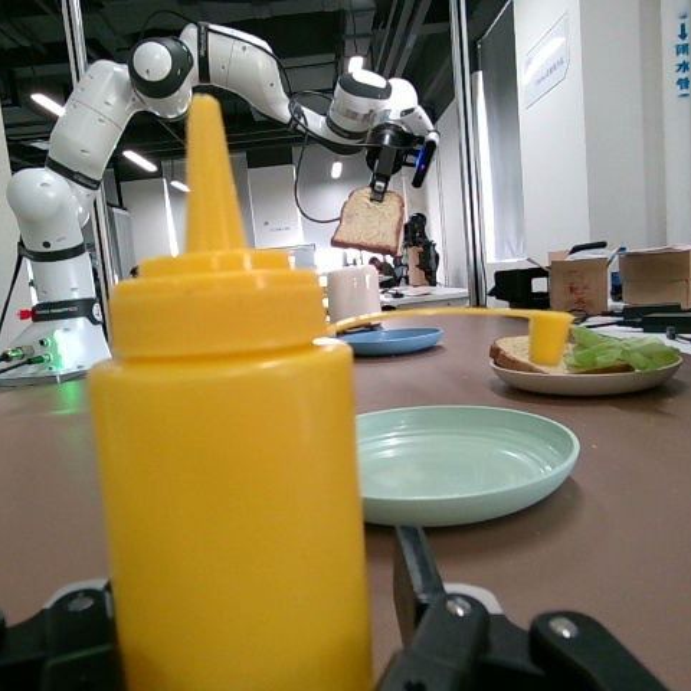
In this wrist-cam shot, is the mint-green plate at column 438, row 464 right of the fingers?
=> yes
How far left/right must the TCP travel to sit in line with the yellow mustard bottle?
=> left by 0.4 centimetres
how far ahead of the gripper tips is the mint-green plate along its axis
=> 22.9 centimetres
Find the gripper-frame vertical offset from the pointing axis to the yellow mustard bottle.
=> up by 6.3 centimetres
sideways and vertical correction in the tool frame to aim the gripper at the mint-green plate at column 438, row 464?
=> right by 9.4 centimetres, down by 5.0 centimetres
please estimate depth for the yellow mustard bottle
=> 7.8 centimetres
